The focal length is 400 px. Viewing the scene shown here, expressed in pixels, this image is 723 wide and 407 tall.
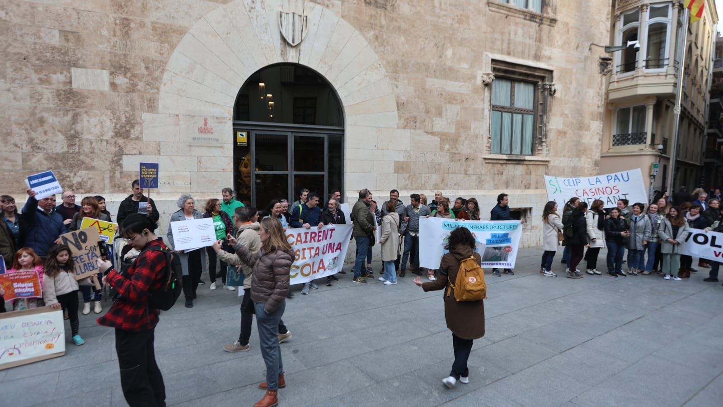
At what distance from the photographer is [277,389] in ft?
12.7

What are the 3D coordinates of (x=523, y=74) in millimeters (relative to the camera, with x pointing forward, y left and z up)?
(12734, -5187, 4131)

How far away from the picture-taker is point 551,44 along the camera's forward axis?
42.8 feet

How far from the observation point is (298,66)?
9.61 metres

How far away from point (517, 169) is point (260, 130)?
8.13 metres

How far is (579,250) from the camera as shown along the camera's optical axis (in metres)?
9.10

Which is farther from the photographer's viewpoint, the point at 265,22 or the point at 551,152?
the point at 551,152

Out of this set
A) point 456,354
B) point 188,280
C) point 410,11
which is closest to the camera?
point 456,354

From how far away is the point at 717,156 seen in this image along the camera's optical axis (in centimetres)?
4122

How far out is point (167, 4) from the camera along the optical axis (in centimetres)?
800

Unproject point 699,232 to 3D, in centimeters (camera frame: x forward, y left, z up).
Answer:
(925, -787, -68)

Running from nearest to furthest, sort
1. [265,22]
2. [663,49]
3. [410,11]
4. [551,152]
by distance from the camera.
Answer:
[265,22], [410,11], [551,152], [663,49]

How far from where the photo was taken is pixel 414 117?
35.4ft

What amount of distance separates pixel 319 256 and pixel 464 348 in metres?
4.18

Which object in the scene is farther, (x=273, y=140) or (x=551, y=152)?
(x=551, y=152)

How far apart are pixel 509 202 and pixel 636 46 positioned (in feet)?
23.4

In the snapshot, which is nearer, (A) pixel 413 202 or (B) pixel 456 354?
(B) pixel 456 354

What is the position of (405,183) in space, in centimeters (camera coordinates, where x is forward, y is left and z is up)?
(1082, -120, 53)

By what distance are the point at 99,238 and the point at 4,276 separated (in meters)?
1.15

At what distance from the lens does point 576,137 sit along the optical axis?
45.2 feet

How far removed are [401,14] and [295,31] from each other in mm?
3065

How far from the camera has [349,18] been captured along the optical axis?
32.0 ft

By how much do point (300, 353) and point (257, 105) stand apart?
6325mm
